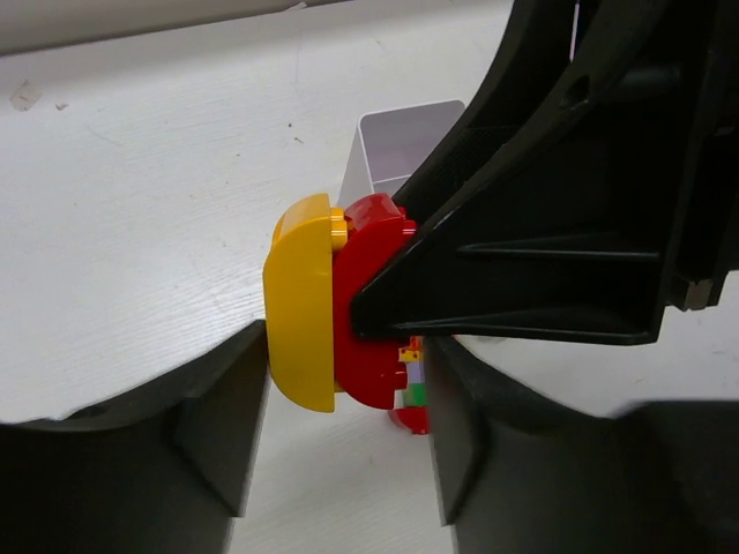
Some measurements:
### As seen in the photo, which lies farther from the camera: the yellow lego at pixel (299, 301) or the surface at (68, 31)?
The surface at (68, 31)

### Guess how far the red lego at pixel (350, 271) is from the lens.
Approx. 12.6 cm

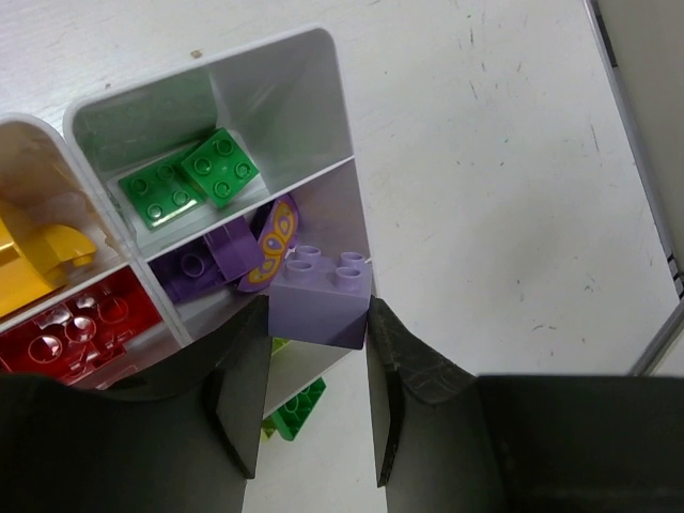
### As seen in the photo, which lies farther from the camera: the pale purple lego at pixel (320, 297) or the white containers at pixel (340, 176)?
The white containers

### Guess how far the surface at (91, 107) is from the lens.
Approx. 11.7 cm

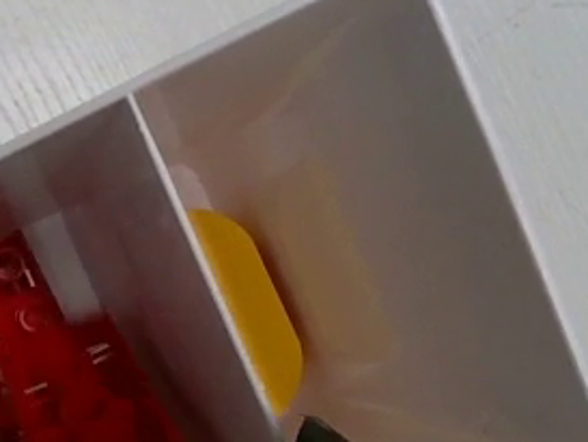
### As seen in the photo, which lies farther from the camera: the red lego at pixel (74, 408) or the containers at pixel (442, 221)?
The red lego

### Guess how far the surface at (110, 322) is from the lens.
Approx. 21.2 cm

